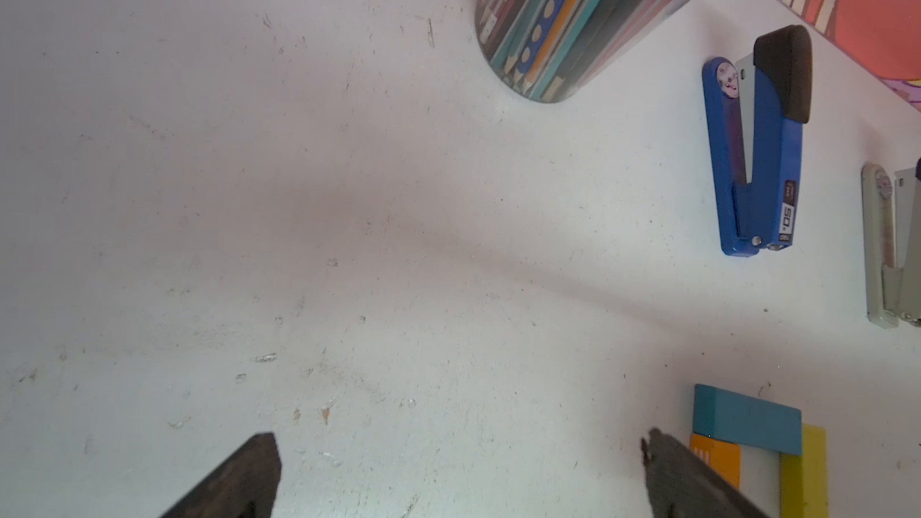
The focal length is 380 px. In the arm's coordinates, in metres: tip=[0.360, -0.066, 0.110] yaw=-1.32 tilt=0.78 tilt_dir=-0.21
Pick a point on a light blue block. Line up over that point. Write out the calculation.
Light blue block: pixel (746, 417)
Going straight down, the gripper lands at: (379, 397)
Offset right in the image ~ 0.233 m
Offset up in the image ~ -0.026 m
Image right, in the arm's axes = (cos(yaw), sin(yaw)) = (cos(-1.32), sin(-1.32)) = (0.248, -0.969)
Image up, in the arm's axes = (-sin(yaw), cos(yaw)) = (0.969, 0.248)
Move = offset right * image right + offset up * image up = 0.233 * (0.248, -0.969) + (-0.026) * (0.969, 0.248) = (0.033, -0.232) m
Goal = tip + move = (0.360, -0.066) + (0.033, -0.232) = (0.393, -0.298) m
Distance to move = sqrt(0.033**2 + (-0.232)**2) = 0.234 m
Lined up before the move (within 0.02 m)? 0.234 >= 0.02, so no
